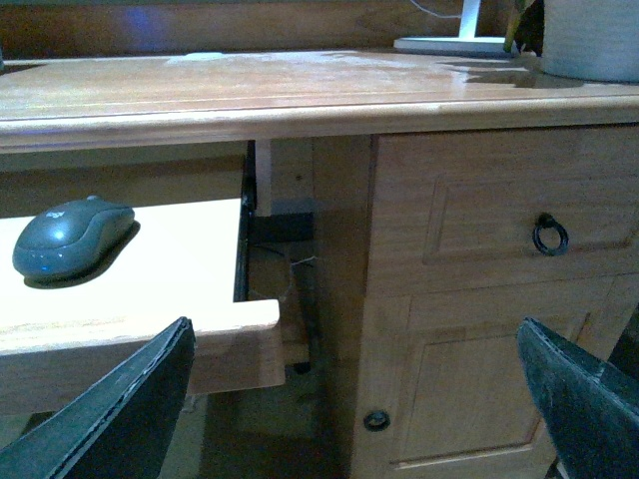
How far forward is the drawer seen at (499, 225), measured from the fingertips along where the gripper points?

Roughly 30.6 centimetres.

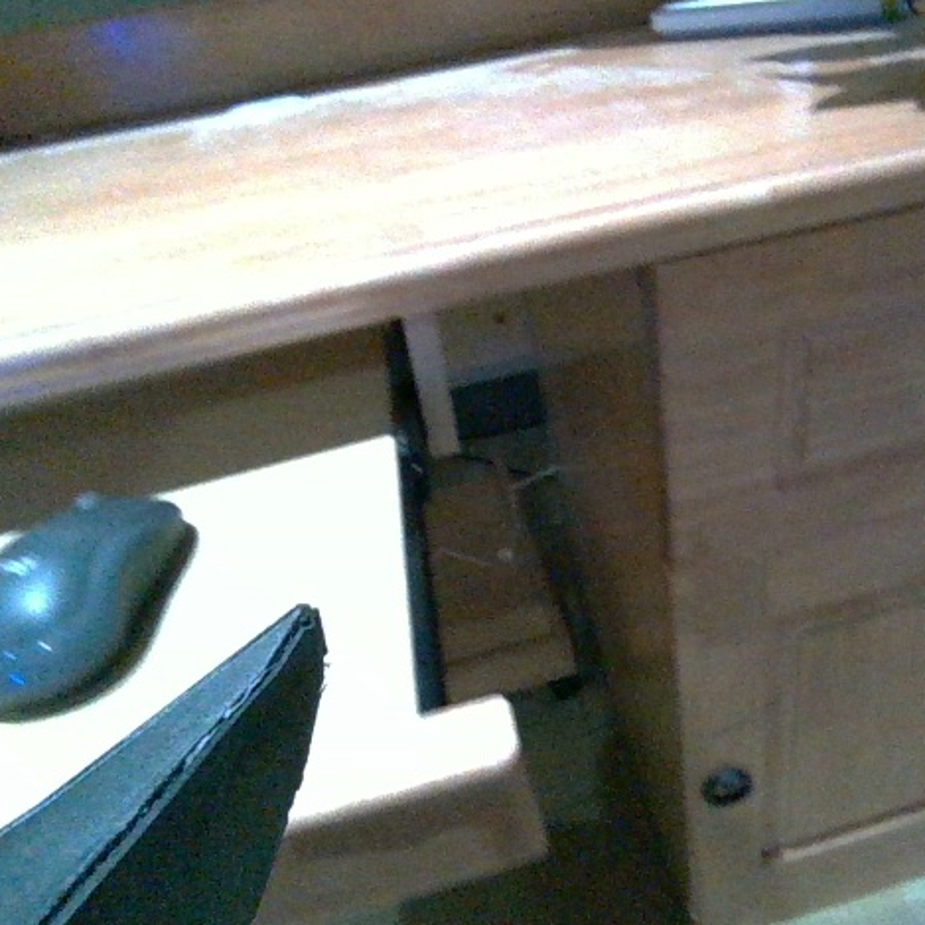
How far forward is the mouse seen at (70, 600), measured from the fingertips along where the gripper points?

Roughly 11.0 centimetres.

